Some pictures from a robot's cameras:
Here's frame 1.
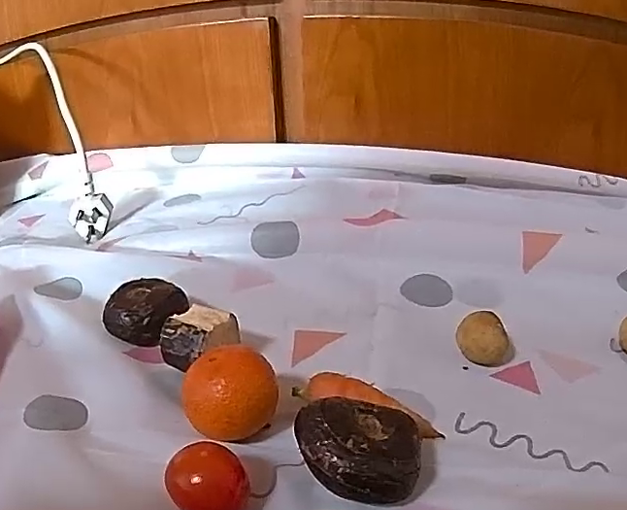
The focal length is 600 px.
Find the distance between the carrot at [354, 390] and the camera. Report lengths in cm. roughly 23.9 cm
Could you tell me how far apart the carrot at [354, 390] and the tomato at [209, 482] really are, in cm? roughly 7.6 cm
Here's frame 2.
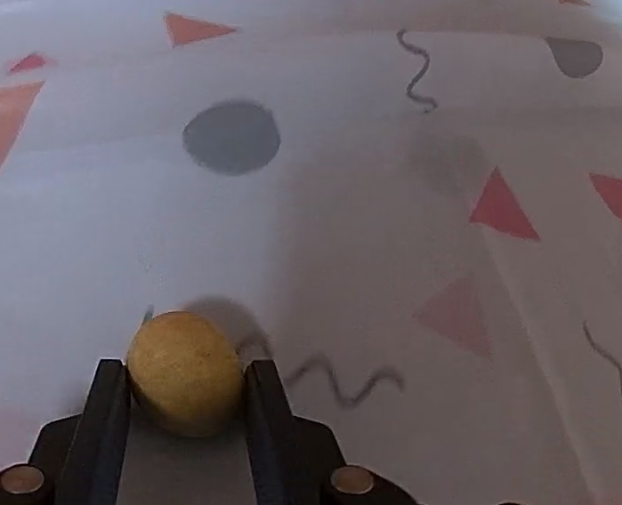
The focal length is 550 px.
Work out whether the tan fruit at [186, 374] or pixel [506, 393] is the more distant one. pixel [506, 393]
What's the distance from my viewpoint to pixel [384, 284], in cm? roughly 15.0 cm
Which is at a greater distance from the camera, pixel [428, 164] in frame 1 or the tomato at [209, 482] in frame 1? pixel [428, 164] in frame 1
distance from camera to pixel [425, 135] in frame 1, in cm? roughly 51.0 cm
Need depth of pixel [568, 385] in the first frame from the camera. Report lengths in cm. roughly 26.7 cm
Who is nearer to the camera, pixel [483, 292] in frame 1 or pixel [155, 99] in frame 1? pixel [483, 292] in frame 1
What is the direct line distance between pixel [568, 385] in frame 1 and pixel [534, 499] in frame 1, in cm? roughly 8.3 cm
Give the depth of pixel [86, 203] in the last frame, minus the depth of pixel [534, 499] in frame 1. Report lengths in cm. -5.1 cm
